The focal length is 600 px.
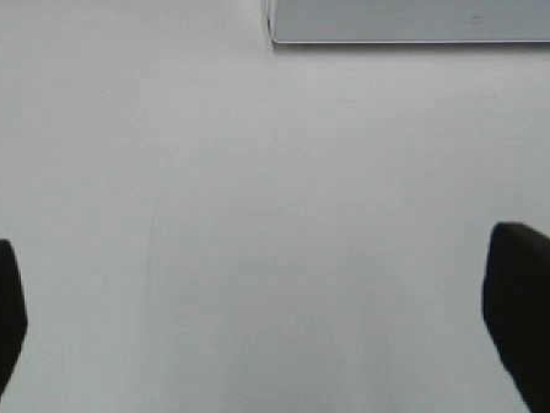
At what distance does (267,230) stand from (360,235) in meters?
0.064

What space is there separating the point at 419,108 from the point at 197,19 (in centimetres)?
22.0

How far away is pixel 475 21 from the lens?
1.681 feet

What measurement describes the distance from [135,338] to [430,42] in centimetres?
35.2

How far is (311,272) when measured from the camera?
402mm

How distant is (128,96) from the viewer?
0.488 m

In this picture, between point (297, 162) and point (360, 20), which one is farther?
point (360, 20)

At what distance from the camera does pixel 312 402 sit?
354mm

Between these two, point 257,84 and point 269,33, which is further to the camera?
point 269,33

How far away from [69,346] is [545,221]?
325 millimetres

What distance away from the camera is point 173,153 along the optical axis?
1.492 ft

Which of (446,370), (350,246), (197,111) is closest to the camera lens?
(446,370)

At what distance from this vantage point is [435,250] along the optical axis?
416mm

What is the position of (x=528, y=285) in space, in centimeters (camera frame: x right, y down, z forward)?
(4.5, 1.4, 11.1)

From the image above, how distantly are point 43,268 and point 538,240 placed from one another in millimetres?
343

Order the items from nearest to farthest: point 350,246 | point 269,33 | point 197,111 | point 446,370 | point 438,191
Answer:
point 446,370, point 350,246, point 438,191, point 197,111, point 269,33

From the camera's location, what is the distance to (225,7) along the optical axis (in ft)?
1.845

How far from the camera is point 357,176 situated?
0.450 m

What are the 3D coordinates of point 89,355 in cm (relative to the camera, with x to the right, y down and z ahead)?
(-10.9, 8.6, 36.2)

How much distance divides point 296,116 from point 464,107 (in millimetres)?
138

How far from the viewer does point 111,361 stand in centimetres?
36.1

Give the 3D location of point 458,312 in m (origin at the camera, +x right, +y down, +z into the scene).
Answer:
(0.114, 0.065, 0.391)

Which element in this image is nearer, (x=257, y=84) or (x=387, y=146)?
(x=387, y=146)
